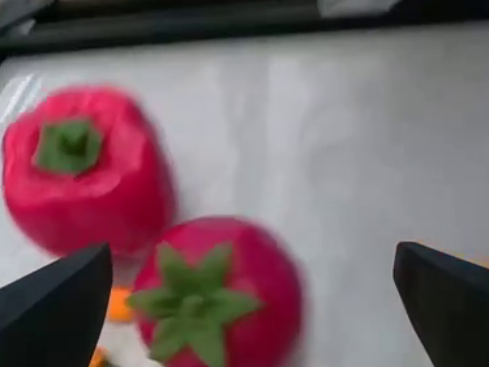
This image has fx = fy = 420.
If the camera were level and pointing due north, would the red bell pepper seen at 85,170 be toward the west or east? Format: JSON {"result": "west"}
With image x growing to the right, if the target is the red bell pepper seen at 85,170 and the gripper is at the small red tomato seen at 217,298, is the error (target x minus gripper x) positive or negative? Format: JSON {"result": "negative"}
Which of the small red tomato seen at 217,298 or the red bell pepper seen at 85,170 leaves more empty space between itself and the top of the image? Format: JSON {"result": "the small red tomato"}
